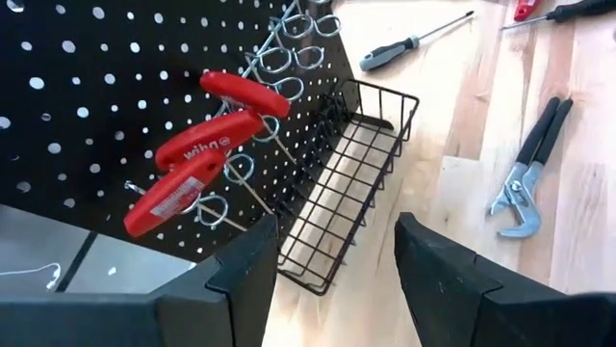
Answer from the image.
Left or right of the gripper: the red handle at pixel (x=225, y=131)?
Options: left | right
Answer: left
How far forward along the tool axis does the red T-handled key at pixel (x=236, y=90) sit relative to the gripper's fingertips?
Options: 3.5 centimeters | 6.4 centimeters | 11.6 centimeters
Answer: 11.6 centimeters
the pliers at pixel (x=516, y=193) less than 60 centimeters from the end effector fingertips
Options: Yes | No
Answer: Yes
Would the red handle at pixel (x=225, y=131) remain out ahead of the end effector after it moves 7.9 centimeters forward?
Options: No | Yes
Answer: Yes
The red T-handled key at pixel (x=236, y=90) - right of the hand or not?
Options: Yes | No
Answer: No
